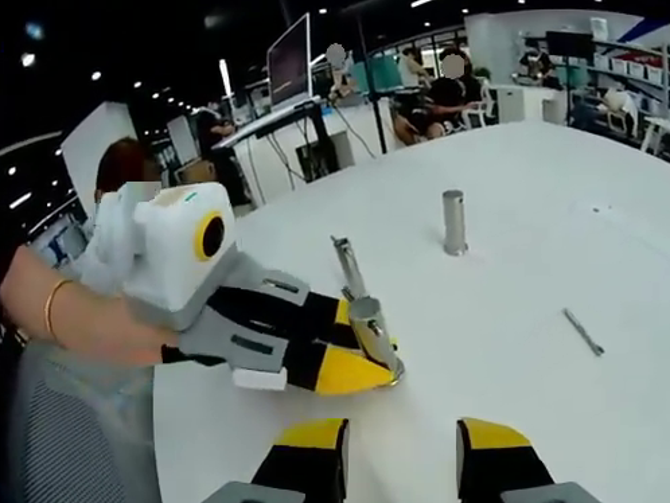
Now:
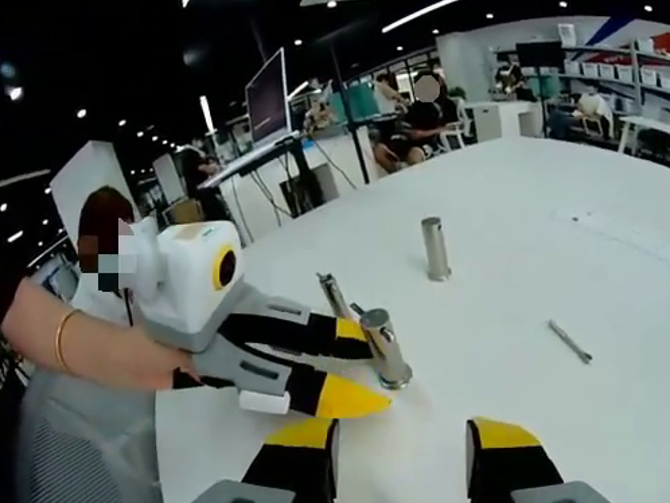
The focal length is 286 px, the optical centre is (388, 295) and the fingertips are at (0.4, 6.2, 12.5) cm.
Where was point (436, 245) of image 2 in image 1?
[456, 219]
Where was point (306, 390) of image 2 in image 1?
[304, 365]
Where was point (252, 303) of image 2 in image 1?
[245, 275]
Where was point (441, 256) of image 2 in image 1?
[460, 230]
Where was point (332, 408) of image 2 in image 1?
[333, 382]
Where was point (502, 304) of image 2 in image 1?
[517, 286]
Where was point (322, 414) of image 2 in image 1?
[321, 390]
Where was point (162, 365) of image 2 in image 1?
[148, 340]
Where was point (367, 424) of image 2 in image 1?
[369, 401]
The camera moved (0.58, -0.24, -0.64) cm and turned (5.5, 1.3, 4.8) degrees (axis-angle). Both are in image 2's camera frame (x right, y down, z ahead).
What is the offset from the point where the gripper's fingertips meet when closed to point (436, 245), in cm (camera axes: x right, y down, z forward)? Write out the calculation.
In image 1: (456, 219)
Lens distortion: small
Without the rotation = (456, 219) rotated by (-5.5, -1.3, -4.8) degrees = (443, 243)
Shift in x = 443 - 436 = 7 px, too small to triangulate
Depth by eye ≈ 27.5 cm
Right of the camera = (x - centre x) · depth / focal length = (436 - 388) · 27.5 / 286 = 4.6 cm
Down from the camera = (y - centre y) · depth / focal length = (245 - 295) · 27.5 / 286 = -4.8 cm
Offset = (right, down, depth) - fingertips = (4.6, -4.8, 27.5) - (0.4, 6.2, 12.5) = (4.2, -11.0, 15.0) cm
If I closed now, would that point be between the fingertips? no
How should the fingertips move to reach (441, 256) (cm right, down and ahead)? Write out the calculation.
In image 1: (460, 230)
Lens distortion: small
Without the rotation = (460, 230) rotated by (-5.5, -1.3, -4.8) degrees = (448, 253)
Shift in x = 448 - 441 = 7 px, too small to triangulate
Depth by eye ≈ 28.4 cm
Right of the camera = (x - centre x) · depth / focal length = (441 - 388) · 28.4 / 286 = 5.3 cm
Down from the camera = (y - centre y) · depth / focal length = (256 - 295) · 28.4 / 286 = -3.9 cm
Offset = (right, down, depth) - fingertips = (5.3, -3.9, 28.4) - (0.4, 6.2, 12.5) = (4.9, -10.1, 15.9) cm
If I closed now, would that point be between the fingertips? no
